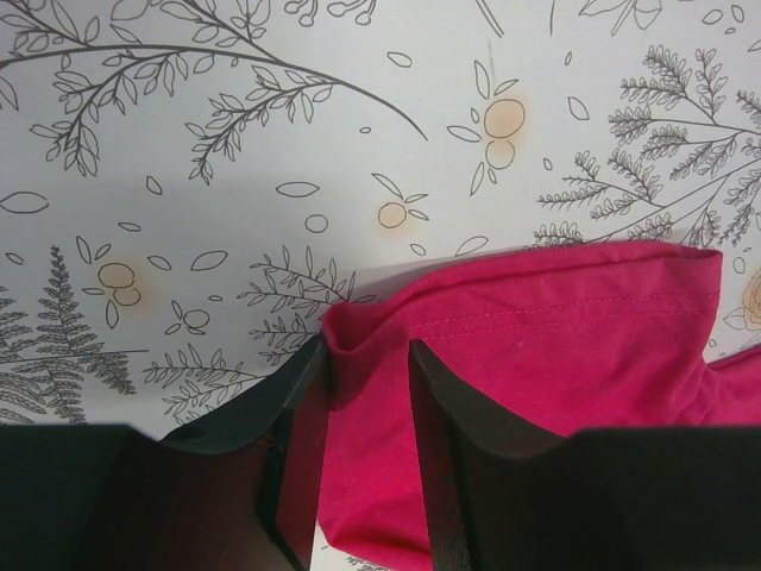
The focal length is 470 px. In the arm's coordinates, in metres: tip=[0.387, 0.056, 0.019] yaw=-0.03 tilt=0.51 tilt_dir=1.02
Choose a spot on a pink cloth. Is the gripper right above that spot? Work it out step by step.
Pink cloth: pixel (587, 336)
Spot straight below the gripper: (366, 344)
Error right in the image ≈ 0.082 m
Error up in the image ≈ -0.008 m
Image right, in the arm's axes = (cos(yaw), sin(yaw)) = (cos(-0.03), sin(-0.03)) = (1.000, -0.030)
Image up, in the arm's axes = (-sin(yaw), cos(yaw)) = (0.030, 1.000)
Move = error right × image right + error up × image up = 0.082 × (1.000, -0.030) + (-0.008) × (0.030, 1.000) = (0.082, -0.010) m
New position = tip + move = (0.387, 0.056) + (0.082, -0.010) = (0.469, 0.046) m
Distance to move = √(0.082² + (-0.010)²) = 0.083 m
Lined up (within 0.02 m)? 0.083 ≥ 0.02, so no
